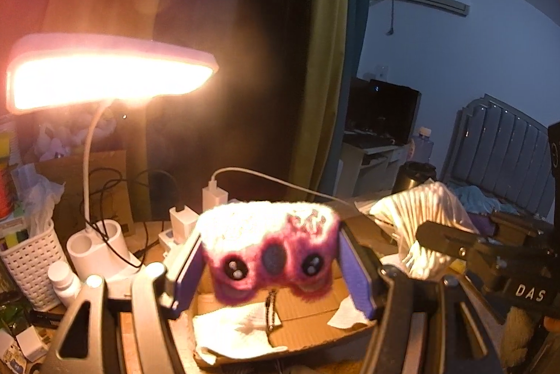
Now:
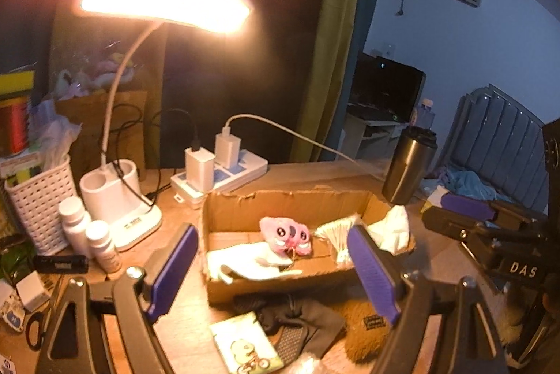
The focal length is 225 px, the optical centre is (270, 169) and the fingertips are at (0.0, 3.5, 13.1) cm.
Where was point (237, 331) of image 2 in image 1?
out of view
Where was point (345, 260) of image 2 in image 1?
[332, 326]
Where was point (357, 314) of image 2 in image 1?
out of view
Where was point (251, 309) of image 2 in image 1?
out of view
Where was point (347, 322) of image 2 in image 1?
out of view
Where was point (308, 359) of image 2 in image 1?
out of view
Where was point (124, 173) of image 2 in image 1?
[109, 236]
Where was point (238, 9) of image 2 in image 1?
[198, 72]
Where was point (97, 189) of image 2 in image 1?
[83, 253]
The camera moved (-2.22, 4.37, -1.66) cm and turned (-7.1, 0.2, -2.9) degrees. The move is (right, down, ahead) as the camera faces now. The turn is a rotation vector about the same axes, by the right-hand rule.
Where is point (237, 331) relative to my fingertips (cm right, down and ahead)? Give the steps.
Match in image 1: out of view, so can't triangulate
Depth by eye ≈ 16.4 cm
Right of the camera ≈ -3.0 cm
Down from the camera ≈ 14.7 cm
Offset = (right, down, depth) − fingertips = (-3.0, 14.7, 16.4) − (0.0, 3.5, 13.1) = (-3.0, 11.2, 3.3) cm
Between the fingers? no
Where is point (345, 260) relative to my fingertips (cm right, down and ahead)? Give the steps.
Match in image 1: (332, 326)
Lens distortion: too large to triangulate
Depth by eye ≈ 26.0 cm
Right of the camera ≈ 9.6 cm
Down from the camera ≈ 11.7 cm
Offset = (right, down, depth) − fingertips = (9.6, 11.7, 26.0) − (0.0, 3.5, 13.1) = (9.6, 8.2, 12.9) cm
Between the fingers? no
